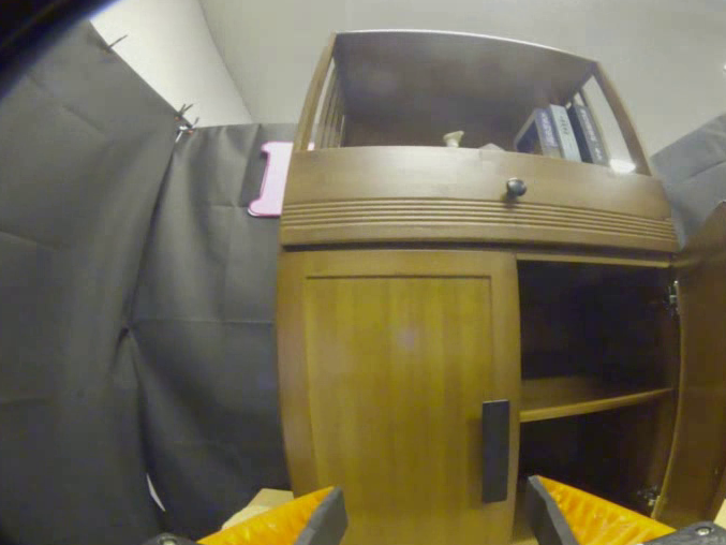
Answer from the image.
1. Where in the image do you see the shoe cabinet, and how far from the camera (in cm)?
x=474, y=216, 42.5 centimeters
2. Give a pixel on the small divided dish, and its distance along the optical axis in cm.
not found
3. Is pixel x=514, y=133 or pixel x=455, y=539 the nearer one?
pixel x=455, y=539
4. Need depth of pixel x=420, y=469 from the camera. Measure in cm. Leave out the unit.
36.3
